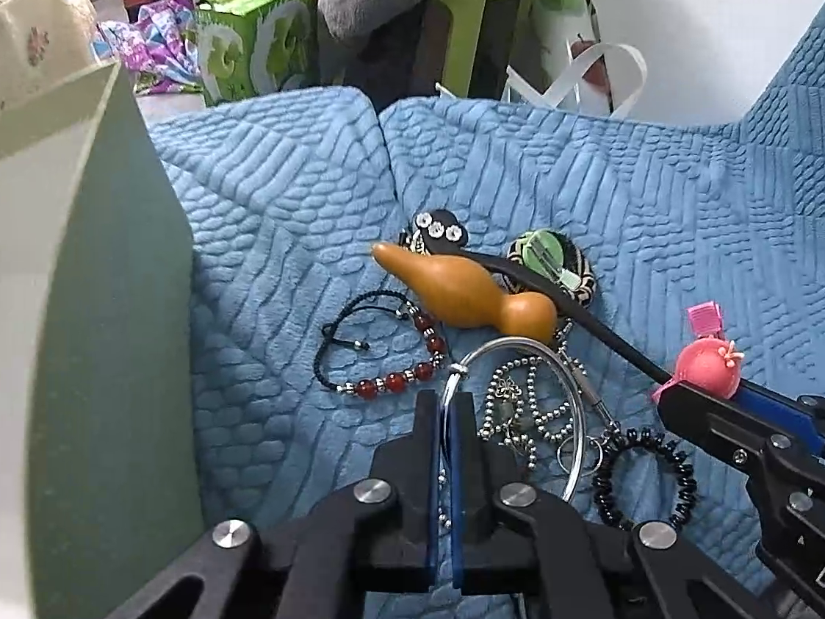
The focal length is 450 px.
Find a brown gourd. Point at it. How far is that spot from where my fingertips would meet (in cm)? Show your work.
Where the fingertips would meet: pixel (440, 406), depth ≈ 13.1 cm
Brown gourd: pixel (453, 286), depth ≈ 19.0 cm
Forward = object depth - fingertip depth = 19.0 - 13.1 = 5.9 cm
Right of the fingertips ≈ 0.5 cm
Down from the fingertips ≈ -3.6 cm
Distance = √(forward² + right² + down²) = √(5.9² + 0.5² + (-3.6)²) = 6.9 cm
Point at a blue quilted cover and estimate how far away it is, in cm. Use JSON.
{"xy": [812, 296], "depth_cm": 28.2}
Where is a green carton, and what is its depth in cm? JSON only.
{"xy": [257, 37], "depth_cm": 53.4}
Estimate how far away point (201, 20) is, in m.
0.507
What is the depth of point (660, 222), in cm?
27.9
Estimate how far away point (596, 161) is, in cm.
29.1
